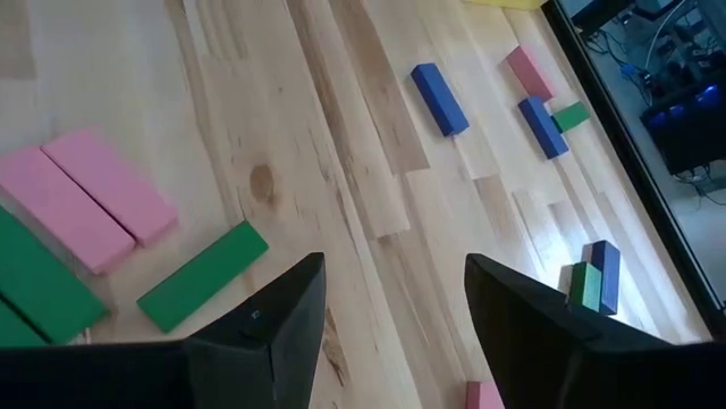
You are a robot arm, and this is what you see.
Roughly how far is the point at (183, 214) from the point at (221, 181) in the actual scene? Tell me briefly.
roughly 3.3 centimetres
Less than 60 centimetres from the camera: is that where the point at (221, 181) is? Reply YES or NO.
YES
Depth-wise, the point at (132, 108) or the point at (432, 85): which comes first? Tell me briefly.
Going with the point at (132, 108).
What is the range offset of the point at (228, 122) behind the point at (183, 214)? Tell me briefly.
Something like 3.5 centimetres.
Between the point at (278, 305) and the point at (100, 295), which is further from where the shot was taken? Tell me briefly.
Looks like the point at (100, 295).
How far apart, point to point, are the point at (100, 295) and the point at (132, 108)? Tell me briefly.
roughly 12.1 centimetres
